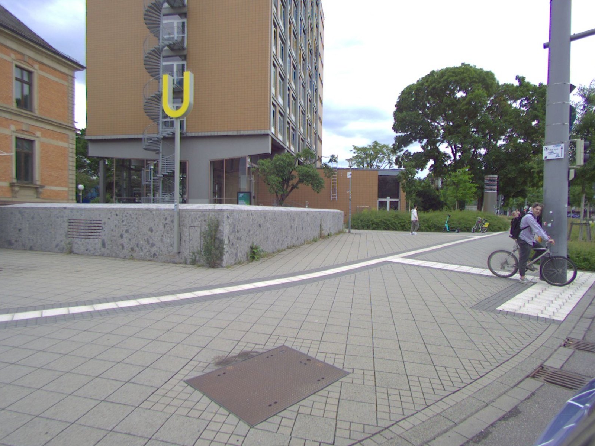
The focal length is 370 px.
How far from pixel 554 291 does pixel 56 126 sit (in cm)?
2750

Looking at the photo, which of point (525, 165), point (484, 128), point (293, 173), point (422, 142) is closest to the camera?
point (293, 173)

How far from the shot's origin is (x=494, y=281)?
8.20 meters

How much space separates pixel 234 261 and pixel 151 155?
27833 mm

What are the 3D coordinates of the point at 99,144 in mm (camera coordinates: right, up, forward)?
(-18727, 7207, 34190)

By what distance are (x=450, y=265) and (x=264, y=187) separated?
26.4 m

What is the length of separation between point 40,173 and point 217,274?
69.8ft

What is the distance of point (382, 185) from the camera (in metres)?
40.7

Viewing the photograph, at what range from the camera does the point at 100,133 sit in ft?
110

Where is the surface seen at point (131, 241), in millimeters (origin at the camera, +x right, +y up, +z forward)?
(-4262, -465, 9308)

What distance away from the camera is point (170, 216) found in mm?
8903

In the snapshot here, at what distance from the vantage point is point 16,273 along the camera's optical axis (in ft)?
23.1

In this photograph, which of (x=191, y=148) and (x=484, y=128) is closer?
(x=191, y=148)

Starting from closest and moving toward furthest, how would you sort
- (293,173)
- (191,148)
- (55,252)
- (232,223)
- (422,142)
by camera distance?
(232,223)
(55,252)
(191,148)
(293,173)
(422,142)

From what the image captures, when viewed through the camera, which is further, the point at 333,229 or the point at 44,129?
the point at 44,129

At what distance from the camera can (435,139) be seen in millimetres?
50545

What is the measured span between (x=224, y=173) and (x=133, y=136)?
932 centimetres

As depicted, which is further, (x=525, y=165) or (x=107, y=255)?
(x=525, y=165)

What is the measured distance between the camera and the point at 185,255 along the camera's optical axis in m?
8.80

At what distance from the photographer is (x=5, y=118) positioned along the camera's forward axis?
20213 mm

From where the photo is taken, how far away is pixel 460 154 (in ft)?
151

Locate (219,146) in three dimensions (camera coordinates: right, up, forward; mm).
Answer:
(-6795, 6492, 32053)

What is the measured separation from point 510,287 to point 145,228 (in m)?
8.33
